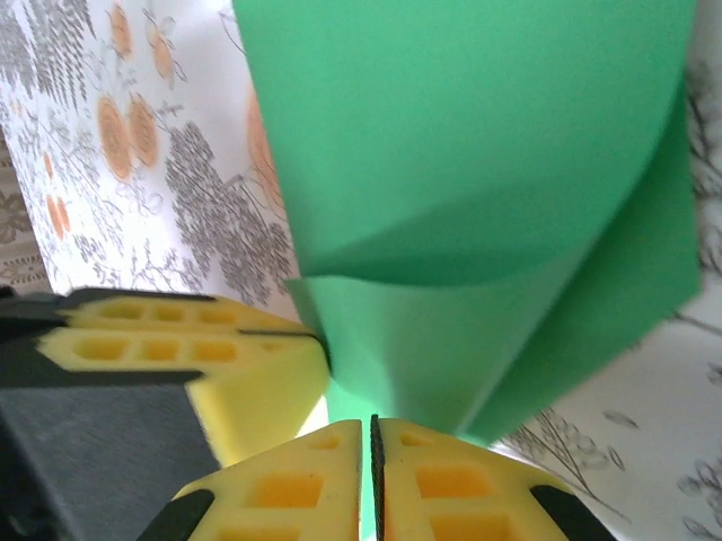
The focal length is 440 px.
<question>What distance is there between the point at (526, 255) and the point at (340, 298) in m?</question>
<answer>0.049 m</answer>
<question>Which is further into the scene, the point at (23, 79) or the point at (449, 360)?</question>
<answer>the point at (23, 79)</answer>
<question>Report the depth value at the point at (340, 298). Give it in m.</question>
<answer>0.109 m</answer>
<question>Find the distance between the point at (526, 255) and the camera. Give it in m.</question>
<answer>0.075 m</answer>
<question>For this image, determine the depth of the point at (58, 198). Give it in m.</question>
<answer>0.351 m</answer>
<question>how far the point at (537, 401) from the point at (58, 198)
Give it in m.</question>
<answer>0.395 m</answer>
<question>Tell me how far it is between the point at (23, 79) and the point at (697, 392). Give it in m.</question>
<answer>0.431 m</answer>
